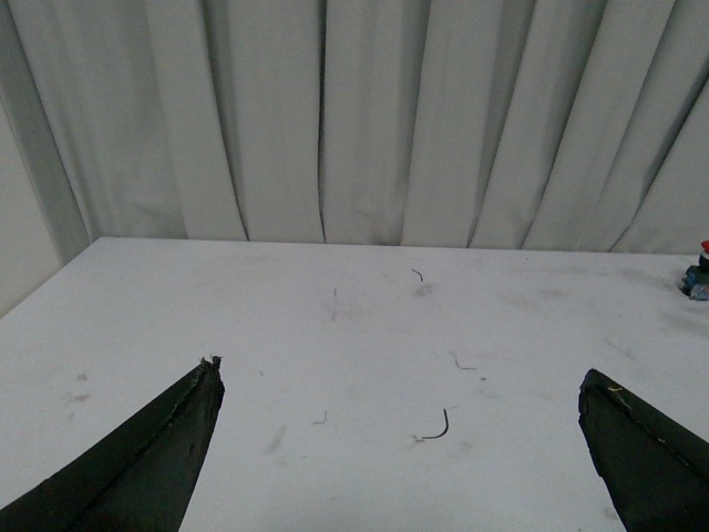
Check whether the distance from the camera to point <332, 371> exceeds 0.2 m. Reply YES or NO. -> YES
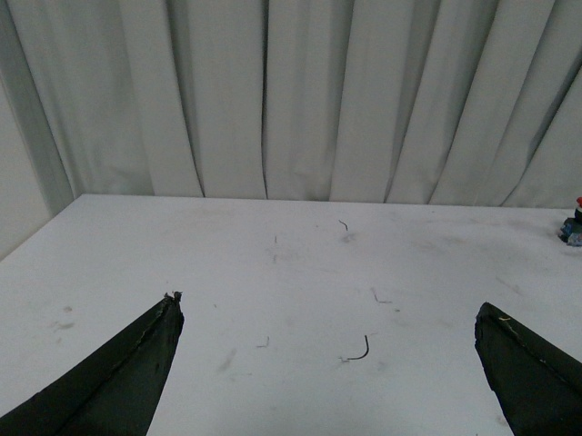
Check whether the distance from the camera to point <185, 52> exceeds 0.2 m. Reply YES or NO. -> YES
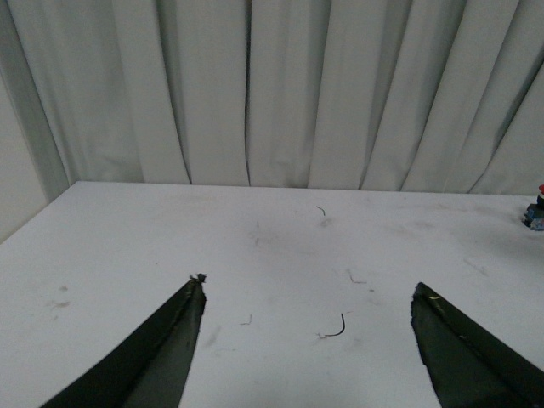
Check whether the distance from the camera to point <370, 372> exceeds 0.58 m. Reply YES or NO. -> NO
